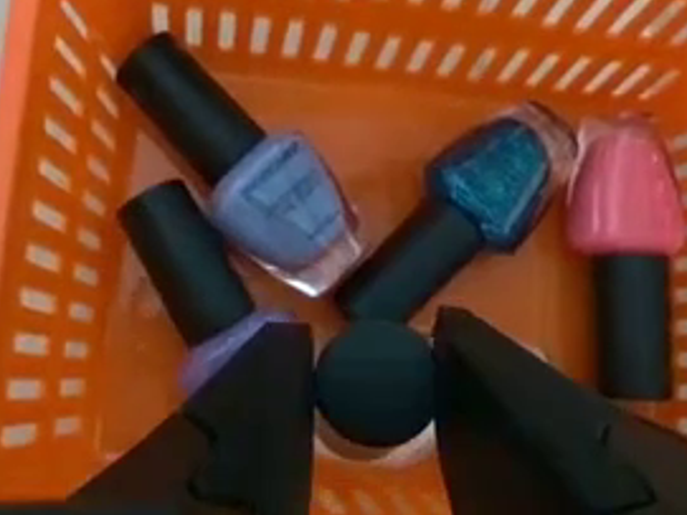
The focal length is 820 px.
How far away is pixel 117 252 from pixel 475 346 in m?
0.099

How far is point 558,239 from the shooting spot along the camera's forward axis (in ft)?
0.626

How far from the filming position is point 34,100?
0.120 metres

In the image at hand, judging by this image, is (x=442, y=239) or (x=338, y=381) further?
(x=442, y=239)

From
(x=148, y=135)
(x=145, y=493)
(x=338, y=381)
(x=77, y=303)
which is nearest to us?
(x=145, y=493)

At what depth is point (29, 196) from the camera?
12.1 cm

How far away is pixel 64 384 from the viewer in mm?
144

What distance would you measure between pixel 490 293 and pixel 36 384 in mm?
100

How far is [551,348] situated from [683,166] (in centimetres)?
5.0

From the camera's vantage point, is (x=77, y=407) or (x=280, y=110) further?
(x=280, y=110)

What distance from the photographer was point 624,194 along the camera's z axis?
17.8 cm

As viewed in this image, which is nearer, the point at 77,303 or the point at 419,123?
the point at 77,303

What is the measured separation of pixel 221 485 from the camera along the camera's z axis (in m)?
0.062

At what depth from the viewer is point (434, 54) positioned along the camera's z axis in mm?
171

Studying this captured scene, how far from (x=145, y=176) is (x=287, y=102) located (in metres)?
0.036

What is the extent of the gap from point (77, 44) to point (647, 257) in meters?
0.123

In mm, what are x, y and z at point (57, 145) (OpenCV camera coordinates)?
(-47, -18, 131)

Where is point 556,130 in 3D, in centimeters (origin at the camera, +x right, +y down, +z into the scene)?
(4.5, -2.7, 17.5)

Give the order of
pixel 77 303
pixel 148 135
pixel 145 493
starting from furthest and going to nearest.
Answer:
1. pixel 148 135
2. pixel 77 303
3. pixel 145 493

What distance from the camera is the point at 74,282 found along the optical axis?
0.479 ft

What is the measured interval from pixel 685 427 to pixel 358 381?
0.116 meters

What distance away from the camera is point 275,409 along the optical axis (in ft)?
0.250

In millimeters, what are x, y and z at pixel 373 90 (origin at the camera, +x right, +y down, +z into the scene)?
(7, -38, 185)
